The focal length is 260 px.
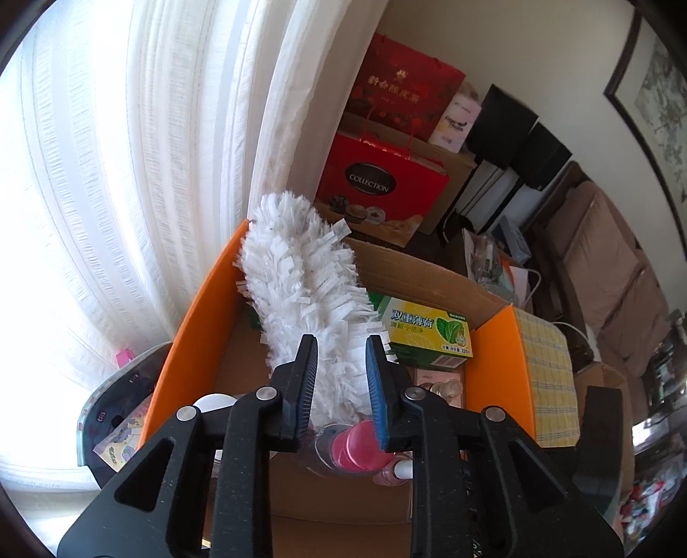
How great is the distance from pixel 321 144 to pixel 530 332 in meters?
0.494

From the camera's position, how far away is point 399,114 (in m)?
0.508

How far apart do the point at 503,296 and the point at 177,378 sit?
2.444 ft

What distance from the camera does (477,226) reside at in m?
1.044

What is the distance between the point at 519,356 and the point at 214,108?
0.375 meters

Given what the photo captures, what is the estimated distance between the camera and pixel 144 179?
20.4cm

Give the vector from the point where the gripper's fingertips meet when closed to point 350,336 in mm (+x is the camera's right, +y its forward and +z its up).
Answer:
(8, 52, -3)

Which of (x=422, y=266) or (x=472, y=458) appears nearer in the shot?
(x=472, y=458)

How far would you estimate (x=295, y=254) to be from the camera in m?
0.197

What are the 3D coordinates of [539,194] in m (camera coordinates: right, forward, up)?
(0.873, 0.896, 0.376)

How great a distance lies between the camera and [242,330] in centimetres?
25.3

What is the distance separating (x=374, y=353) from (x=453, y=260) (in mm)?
739

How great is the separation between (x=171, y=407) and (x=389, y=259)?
224 millimetres

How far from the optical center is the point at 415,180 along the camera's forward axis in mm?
546

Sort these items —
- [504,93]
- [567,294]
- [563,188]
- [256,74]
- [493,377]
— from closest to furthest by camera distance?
1. [256,74]
2. [493,377]
3. [504,93]
4. [567,294]
5. [563,188]

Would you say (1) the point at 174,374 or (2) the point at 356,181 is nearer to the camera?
(1) the point at 174,374

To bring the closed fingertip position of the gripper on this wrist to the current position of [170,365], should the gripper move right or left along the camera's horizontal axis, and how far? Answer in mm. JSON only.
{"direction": "left", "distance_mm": 98}

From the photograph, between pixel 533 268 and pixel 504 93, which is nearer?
pixel 504 93

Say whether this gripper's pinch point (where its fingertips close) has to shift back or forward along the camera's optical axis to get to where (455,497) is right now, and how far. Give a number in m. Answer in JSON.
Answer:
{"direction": "back", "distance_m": 0.090}

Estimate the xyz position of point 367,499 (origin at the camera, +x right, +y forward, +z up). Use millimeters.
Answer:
(25, 185, -199)

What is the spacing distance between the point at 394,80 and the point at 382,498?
0.682m

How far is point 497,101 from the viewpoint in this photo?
504 mm

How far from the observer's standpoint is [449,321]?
0.280m

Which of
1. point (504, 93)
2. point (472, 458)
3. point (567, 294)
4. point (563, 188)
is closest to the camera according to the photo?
point (472, 458)

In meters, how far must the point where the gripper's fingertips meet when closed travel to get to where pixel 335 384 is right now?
0.051

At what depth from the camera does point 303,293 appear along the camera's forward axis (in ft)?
0.619

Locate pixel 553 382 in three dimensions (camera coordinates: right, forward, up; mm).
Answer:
(383, 344, -182)
